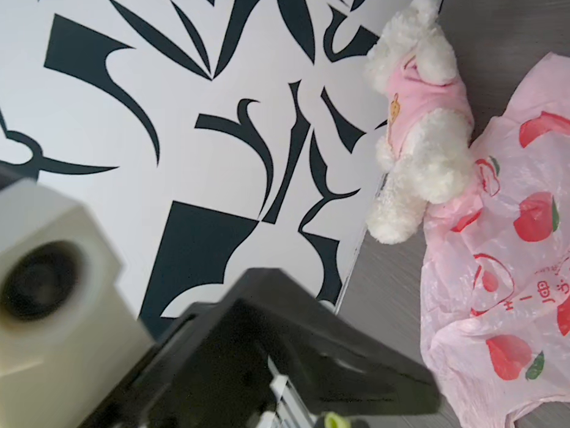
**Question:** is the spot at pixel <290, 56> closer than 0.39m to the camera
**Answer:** no

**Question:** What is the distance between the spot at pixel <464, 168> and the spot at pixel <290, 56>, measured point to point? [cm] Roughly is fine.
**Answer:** Somewhere around 32cm.

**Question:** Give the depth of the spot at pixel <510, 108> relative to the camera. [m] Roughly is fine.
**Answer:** Depth: 0.39m.

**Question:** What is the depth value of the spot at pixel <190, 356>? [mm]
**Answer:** Depth: 145mm.

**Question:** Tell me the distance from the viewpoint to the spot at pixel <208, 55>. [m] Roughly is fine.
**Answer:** About 0.57m.

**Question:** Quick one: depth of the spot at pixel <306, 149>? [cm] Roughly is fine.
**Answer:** Looks like 66cm.

